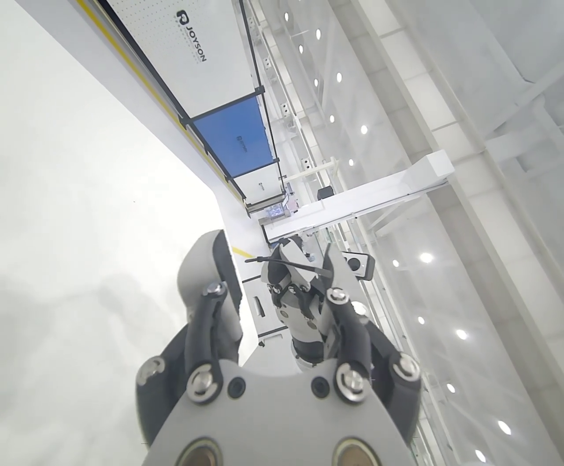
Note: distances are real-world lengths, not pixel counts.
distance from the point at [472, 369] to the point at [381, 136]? About 4.02 m.
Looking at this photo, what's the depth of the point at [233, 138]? Approximately 1.71 m.
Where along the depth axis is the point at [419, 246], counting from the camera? About 3.45 m.
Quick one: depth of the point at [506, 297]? Its depth is about 2.46 m.
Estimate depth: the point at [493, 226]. 2.43 m, roughly.
